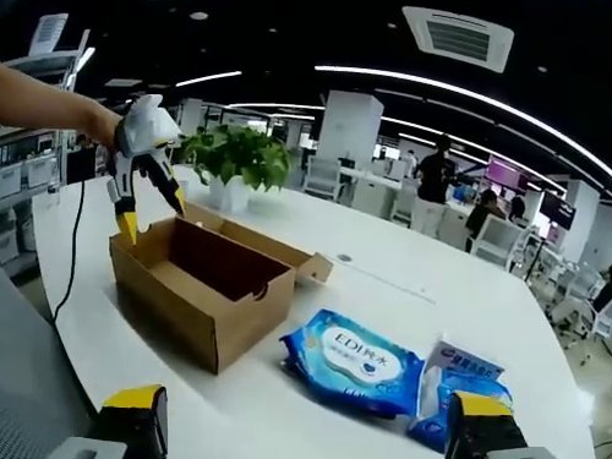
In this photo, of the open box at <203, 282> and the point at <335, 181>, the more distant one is the point at <335, 181>.
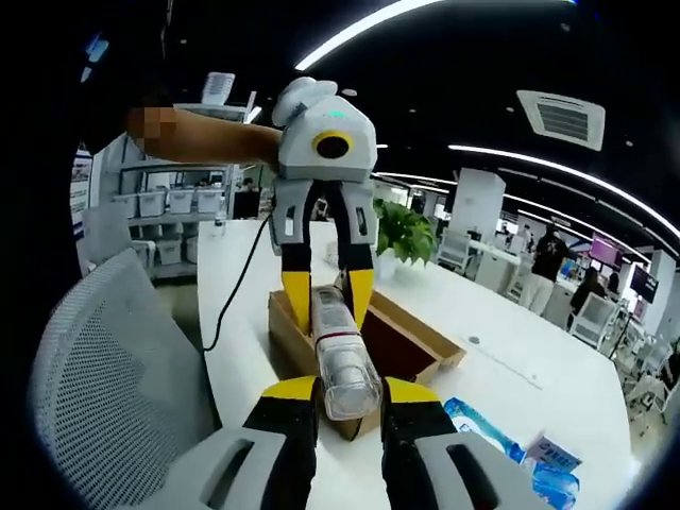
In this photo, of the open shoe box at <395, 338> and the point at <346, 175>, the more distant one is the open shoe box at <395, 338>.
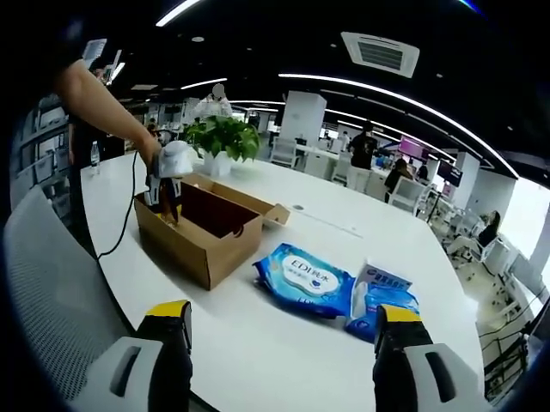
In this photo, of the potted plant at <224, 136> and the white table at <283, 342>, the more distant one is the potted plant.
